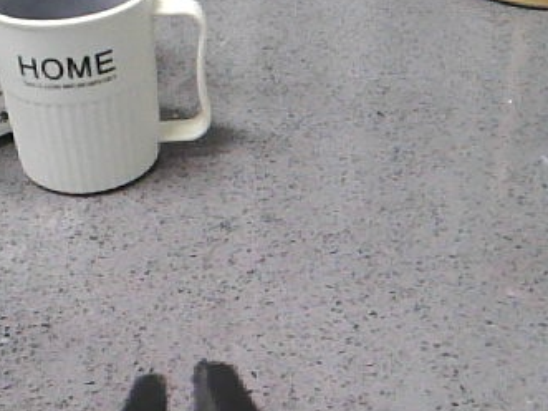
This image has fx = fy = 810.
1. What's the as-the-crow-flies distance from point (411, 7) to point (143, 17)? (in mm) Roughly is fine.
Roughly 268 millimetres.
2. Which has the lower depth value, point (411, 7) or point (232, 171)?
The closer one is point (232, 171).
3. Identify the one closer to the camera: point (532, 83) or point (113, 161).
Going with point (113, 161).
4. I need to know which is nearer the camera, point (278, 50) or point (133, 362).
Point (133, 362), by the look of it.
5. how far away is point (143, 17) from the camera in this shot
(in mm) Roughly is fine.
That's 357 millimetres.
